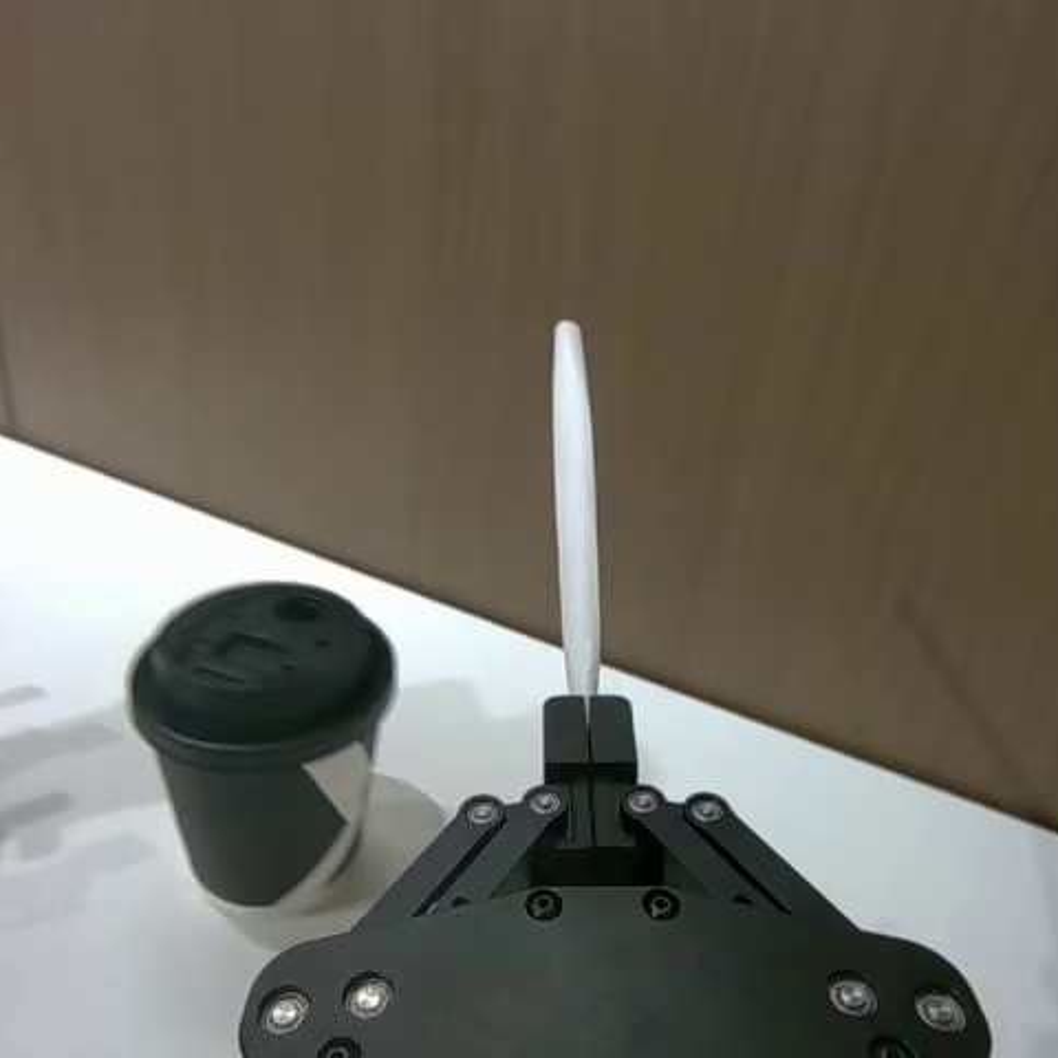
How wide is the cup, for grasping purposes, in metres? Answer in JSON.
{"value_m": 0.08}
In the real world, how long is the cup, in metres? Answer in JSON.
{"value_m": 0.11}
